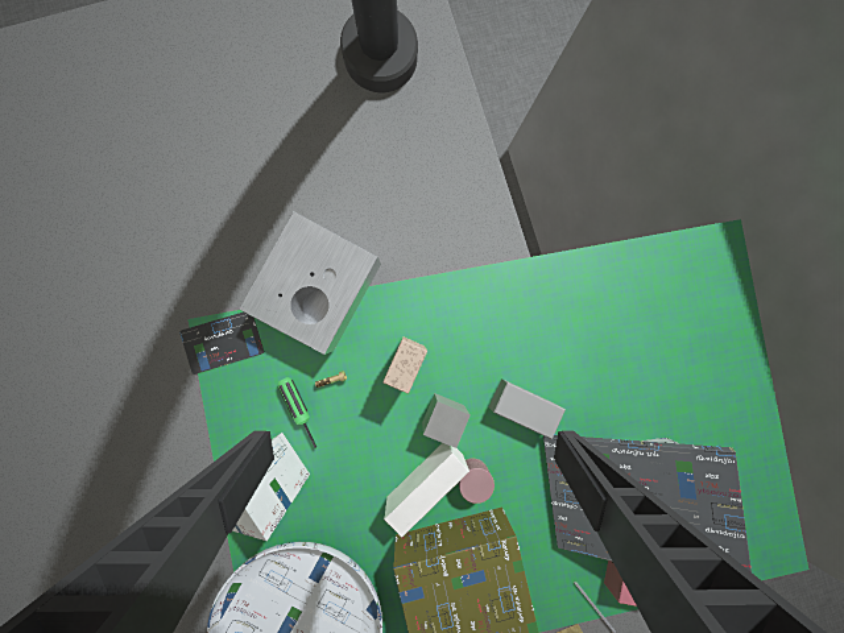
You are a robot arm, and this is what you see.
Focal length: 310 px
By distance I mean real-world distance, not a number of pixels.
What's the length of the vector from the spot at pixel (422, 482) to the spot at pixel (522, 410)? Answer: 0.135 metres
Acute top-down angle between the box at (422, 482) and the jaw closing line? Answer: 44 deg
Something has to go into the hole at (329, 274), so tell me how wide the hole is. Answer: 0.014 metres
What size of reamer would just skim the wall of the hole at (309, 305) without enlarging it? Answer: 0.040 metres
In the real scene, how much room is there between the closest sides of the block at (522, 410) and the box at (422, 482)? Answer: 0.062 metres
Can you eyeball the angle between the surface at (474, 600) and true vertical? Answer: 90 deg
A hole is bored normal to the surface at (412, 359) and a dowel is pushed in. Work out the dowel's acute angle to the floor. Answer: 90 deg
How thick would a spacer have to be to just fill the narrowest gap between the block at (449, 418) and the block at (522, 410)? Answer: 0.030 metres
